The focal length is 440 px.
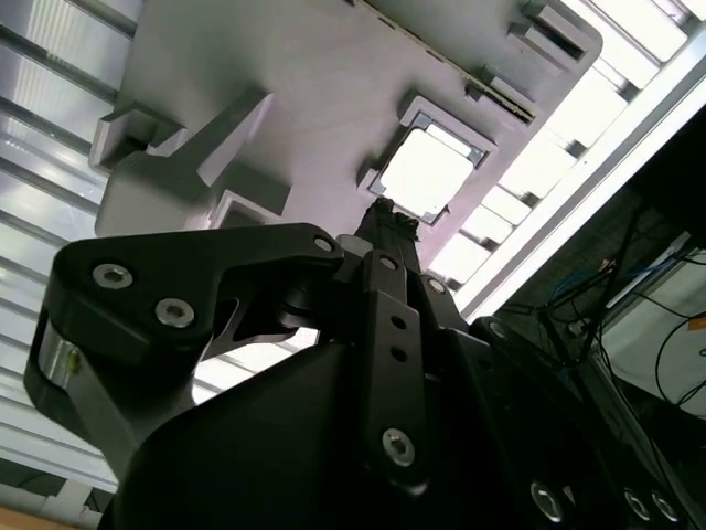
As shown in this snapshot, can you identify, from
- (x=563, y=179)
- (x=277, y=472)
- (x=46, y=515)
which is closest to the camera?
(x=277, y=472)

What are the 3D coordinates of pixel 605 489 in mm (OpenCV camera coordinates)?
(47, 42, 79)

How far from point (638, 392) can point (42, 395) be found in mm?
1753

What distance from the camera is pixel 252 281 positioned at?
0.329 feet

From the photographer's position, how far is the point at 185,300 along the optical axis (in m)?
0.077

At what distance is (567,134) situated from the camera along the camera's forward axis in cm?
26.0

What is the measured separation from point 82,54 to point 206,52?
0.073 m

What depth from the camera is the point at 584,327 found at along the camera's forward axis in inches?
52.19

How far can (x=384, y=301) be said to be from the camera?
0.099 meters

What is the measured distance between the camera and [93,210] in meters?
0.295

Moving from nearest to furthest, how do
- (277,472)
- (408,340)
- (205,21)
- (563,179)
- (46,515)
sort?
(277,472) → (408,340) → (205,21) → (563,179) → (46,515)

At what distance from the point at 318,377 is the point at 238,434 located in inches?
0.80

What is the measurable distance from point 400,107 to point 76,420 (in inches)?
8.62

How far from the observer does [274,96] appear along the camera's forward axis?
0.246 m

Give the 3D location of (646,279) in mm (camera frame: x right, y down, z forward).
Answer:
(785, 45, 1149)

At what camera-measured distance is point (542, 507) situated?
2.48 inches

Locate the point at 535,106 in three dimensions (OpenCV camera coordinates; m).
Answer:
(0.096, -0.081, 0.225)

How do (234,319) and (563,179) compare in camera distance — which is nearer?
(234,319)

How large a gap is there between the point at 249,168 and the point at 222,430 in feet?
0.743

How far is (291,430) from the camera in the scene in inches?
2.64

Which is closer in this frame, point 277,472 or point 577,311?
point 277,472

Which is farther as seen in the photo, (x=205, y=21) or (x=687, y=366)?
(x=687, y=366)

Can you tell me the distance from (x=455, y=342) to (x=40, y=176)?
300mm
